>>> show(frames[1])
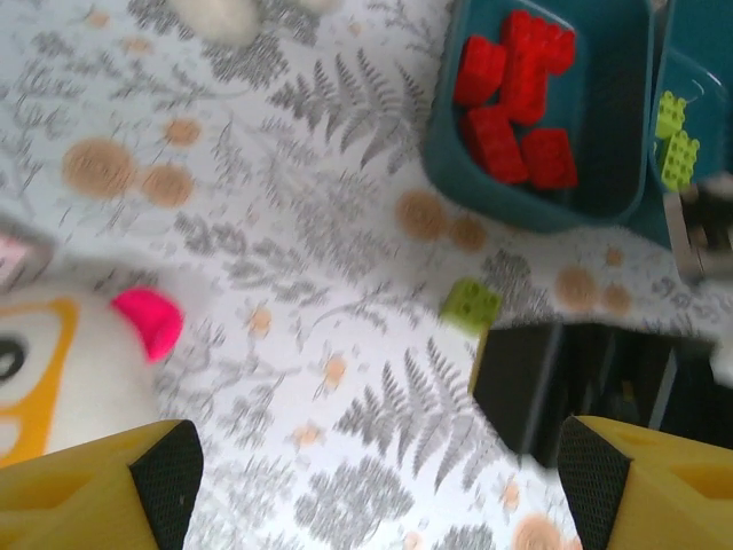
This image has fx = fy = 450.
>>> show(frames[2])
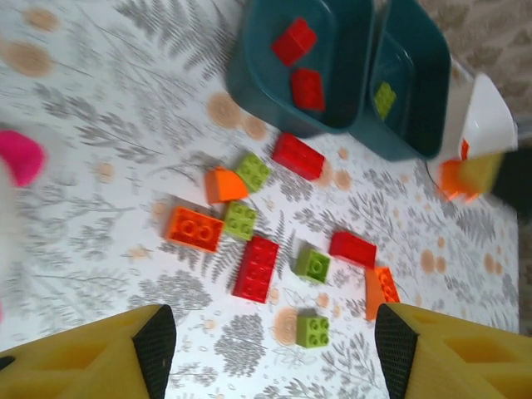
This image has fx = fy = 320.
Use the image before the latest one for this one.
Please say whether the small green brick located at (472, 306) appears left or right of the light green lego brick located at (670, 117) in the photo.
left

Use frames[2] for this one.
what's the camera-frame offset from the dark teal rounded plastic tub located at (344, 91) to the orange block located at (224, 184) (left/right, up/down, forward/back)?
13.8 cm to the left, 12.3 cm down, 10.0 cm back

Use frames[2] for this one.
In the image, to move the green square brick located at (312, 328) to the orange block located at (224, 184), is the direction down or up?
up

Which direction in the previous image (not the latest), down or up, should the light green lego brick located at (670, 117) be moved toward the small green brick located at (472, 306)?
down

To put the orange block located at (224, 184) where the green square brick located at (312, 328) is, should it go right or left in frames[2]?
right

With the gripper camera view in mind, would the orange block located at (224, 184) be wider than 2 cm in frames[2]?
yep

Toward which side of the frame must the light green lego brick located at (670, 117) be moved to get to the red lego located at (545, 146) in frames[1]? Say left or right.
left

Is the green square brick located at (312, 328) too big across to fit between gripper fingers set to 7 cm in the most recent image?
nope

